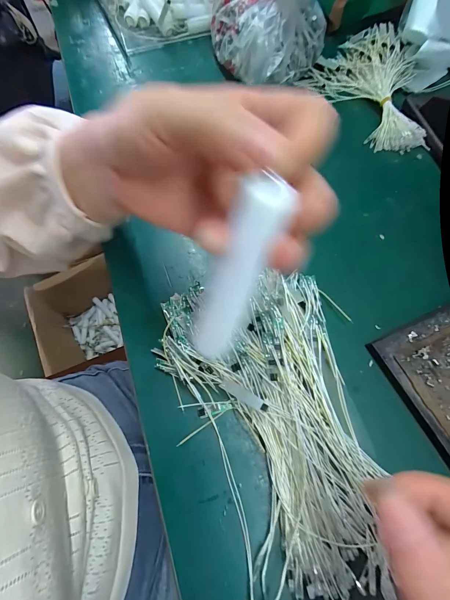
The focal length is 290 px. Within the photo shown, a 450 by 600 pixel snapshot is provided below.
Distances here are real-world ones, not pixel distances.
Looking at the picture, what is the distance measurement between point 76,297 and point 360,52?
90.8 centimetres

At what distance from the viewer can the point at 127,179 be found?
0.15 meters

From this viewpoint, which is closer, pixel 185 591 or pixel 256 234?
pixel 256 234

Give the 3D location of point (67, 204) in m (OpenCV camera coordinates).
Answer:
(-0.104, -0.063, 0.190)

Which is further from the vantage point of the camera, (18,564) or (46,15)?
(46,15)

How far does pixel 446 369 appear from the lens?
0.23m

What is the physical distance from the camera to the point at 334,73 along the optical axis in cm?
40.6

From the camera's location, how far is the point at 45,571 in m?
0.19

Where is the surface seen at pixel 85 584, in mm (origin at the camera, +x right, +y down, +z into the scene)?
(-123, 250, 252)

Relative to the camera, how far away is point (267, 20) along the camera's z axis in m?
0.36

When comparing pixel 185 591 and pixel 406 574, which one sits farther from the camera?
pixel 185 591

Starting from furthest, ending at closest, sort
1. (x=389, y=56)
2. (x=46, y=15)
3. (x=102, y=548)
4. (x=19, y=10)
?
(x=46, y=15) > (x=19, y=10) > (x=389, y=56) > (x=102, y=548)

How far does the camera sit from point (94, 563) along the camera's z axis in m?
0.26

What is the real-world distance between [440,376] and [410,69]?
0.40 m

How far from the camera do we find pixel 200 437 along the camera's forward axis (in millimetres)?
215

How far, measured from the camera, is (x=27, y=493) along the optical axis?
0.20 metres

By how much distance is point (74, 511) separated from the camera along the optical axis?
0.26 metres

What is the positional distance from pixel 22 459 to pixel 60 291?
0.78 meters

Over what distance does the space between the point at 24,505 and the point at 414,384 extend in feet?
0.96

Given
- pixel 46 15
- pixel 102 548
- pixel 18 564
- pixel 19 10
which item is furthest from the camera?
pixel 46 15

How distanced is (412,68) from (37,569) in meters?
0.63

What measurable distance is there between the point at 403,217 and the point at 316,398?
0.23 meters

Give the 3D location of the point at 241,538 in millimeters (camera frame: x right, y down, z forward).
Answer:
(11, 158, 190)
